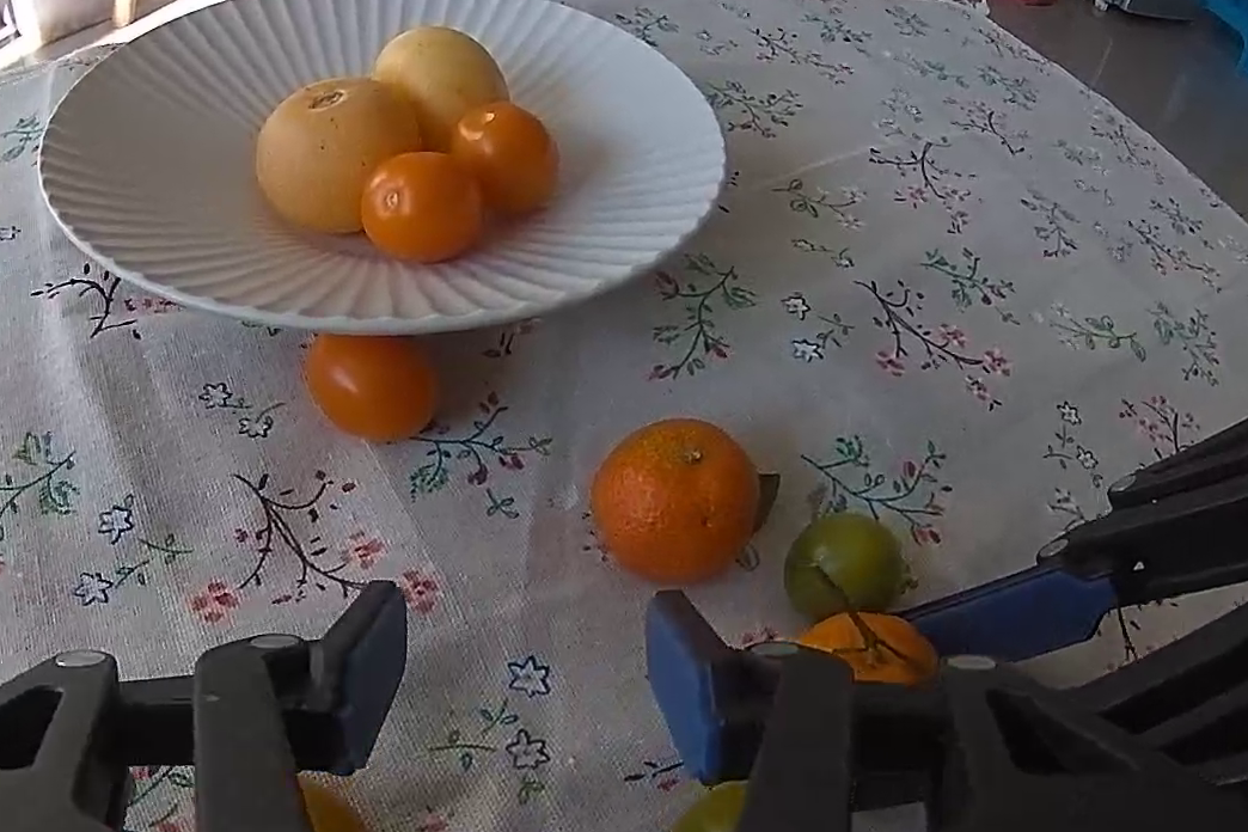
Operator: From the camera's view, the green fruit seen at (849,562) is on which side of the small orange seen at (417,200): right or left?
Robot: Right.
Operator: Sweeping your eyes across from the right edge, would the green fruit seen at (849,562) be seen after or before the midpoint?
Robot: Before.
